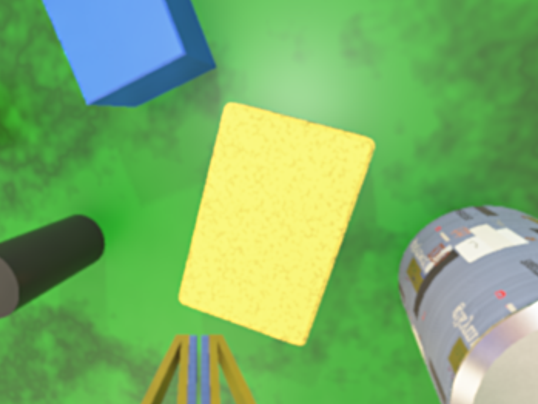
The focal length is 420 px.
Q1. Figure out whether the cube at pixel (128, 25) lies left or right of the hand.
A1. left

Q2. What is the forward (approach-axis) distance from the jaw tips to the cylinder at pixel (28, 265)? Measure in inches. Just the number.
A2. 3.1

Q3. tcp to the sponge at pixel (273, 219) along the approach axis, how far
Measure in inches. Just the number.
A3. 3.1

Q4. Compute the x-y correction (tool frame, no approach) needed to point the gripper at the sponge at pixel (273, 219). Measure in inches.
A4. 1.3 right / 0.1 up

